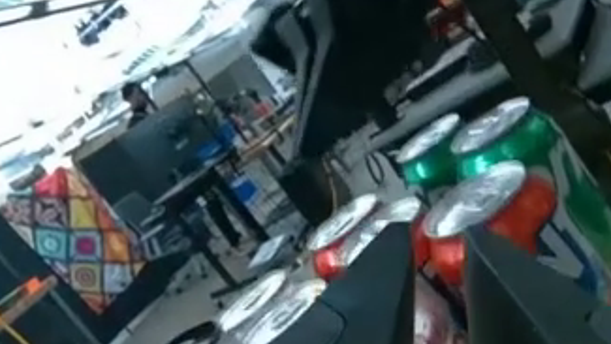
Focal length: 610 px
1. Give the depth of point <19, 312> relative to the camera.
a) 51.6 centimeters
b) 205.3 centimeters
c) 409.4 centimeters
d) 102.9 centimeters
c) 409.4 centimeters
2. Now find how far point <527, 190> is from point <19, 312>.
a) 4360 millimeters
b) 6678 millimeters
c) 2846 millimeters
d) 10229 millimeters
a) 4360 millimeters
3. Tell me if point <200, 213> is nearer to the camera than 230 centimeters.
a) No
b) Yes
a) No
